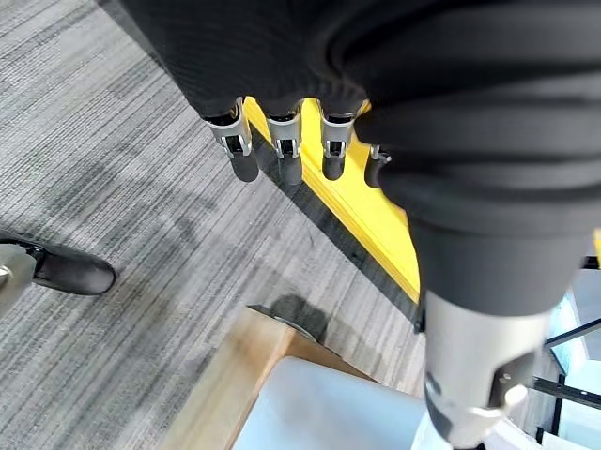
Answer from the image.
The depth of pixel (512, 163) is 1.9 inches.
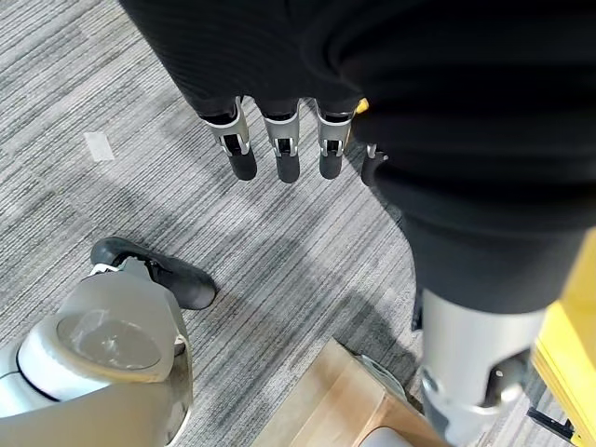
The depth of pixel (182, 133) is 20.3 inches.
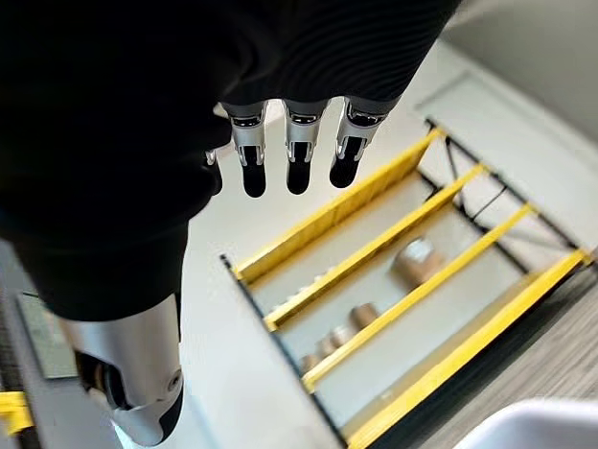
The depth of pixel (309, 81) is 3.2 inches.
